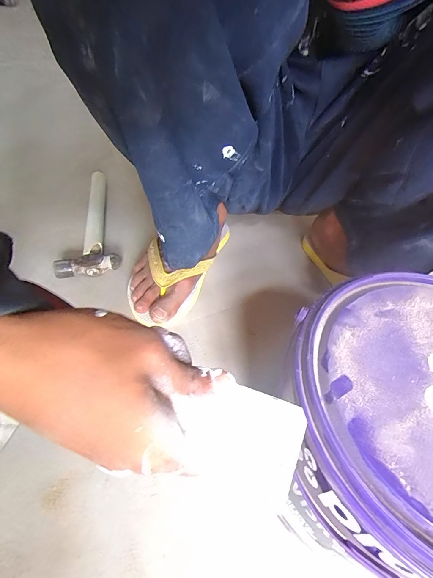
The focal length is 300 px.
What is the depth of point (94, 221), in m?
0.49
